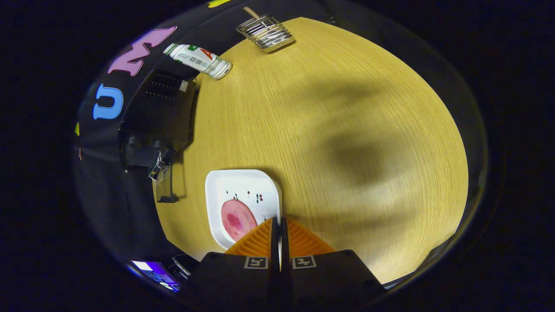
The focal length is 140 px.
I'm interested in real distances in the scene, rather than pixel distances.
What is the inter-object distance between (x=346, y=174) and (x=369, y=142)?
0.047 metres

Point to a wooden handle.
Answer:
(251, 12)

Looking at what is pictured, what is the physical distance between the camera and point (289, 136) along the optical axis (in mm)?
174

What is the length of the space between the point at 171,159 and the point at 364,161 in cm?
40.4

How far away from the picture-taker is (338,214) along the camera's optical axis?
141mm

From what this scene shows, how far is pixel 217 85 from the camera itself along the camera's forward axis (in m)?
0.280

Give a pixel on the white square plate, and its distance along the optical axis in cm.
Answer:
(217, 190), 22.2 cm

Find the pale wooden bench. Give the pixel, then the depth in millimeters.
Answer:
(329,130), 149 millimeters

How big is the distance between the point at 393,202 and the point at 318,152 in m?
0.109

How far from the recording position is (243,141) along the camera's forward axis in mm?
214

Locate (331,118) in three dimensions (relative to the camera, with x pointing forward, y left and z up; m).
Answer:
(0.147, -0.057, 0.057)

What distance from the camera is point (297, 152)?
0.168 m

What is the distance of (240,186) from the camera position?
198mm

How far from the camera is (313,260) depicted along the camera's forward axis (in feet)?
0.201

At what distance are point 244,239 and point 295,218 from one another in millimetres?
84

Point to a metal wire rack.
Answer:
[265,33]

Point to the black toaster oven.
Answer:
(162, 108)

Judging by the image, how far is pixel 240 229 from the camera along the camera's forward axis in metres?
0.189

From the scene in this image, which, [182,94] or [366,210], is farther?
[182,94]

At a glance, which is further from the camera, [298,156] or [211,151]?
[211,151]

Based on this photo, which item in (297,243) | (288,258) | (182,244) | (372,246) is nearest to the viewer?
(288,258)

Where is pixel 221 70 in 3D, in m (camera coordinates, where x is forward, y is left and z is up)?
(0.257, 0.147, 0.257)
